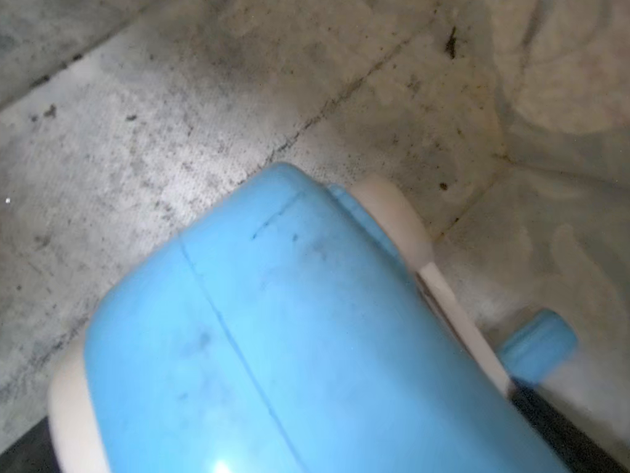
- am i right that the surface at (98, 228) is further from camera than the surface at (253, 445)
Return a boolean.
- True
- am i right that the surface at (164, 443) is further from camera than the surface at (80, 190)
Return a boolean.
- False
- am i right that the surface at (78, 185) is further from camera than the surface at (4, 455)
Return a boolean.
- True
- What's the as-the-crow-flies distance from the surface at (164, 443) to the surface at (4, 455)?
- 0.035 metres
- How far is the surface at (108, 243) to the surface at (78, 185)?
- 0.022 metres
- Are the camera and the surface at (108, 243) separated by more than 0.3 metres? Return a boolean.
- False
